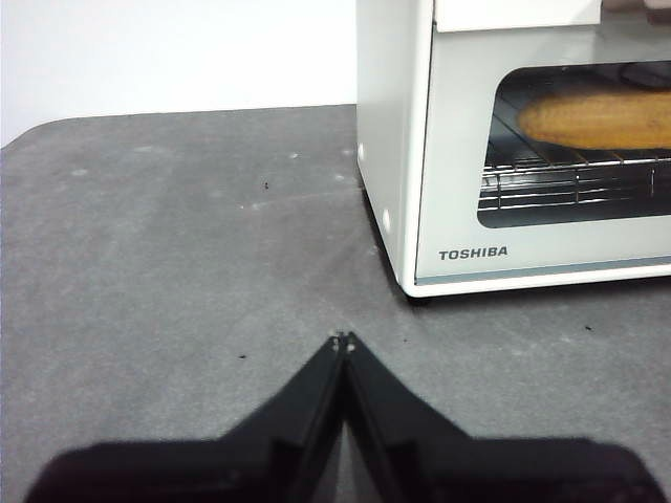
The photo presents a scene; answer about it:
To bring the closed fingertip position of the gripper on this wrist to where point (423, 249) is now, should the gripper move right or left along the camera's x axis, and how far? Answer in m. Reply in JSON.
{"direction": "right", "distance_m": 0.045}

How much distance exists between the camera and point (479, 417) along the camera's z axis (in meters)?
0.246

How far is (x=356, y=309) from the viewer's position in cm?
31.8

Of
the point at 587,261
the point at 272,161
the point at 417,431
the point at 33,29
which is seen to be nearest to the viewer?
the point at 417,431

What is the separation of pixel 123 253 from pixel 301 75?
0.410 m

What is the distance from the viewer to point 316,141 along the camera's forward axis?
58.2 centimetres

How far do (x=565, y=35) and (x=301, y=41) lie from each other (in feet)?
1.673

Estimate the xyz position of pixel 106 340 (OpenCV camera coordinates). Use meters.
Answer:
(-0.148, 0.055, 0.299)

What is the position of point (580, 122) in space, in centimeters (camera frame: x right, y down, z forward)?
(11.8, -6.5, 23.8)

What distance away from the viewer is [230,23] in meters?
0.637

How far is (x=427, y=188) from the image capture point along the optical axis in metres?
0.250

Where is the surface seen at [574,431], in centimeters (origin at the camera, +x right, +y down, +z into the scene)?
(11.5, 8.9, 23.8)

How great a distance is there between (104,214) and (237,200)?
0.119 meters

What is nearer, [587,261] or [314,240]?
[587,261]

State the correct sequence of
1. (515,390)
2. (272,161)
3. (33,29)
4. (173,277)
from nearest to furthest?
(515,390) → (173,277) → (272,161) → (33,29)

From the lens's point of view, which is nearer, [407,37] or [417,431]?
[417,431]

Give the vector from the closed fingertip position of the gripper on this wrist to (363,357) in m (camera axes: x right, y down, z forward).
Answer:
(0.004, -0.005, -0.010)

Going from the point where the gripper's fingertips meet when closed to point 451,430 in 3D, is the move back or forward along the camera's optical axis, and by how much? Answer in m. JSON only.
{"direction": "back", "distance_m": 0.043}

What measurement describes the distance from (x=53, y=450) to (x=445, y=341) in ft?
0.713

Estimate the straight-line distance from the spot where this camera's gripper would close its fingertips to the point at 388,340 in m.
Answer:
0.175

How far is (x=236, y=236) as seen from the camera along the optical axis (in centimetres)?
39.9

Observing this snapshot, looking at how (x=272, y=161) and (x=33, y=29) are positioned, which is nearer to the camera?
(x=272, y=161)

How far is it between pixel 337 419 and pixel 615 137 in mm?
220

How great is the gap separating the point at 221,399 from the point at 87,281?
164 millimetres

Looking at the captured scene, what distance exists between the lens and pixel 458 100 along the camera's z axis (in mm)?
225

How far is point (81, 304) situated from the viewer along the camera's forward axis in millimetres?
329

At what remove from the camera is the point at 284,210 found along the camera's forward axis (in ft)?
1.432
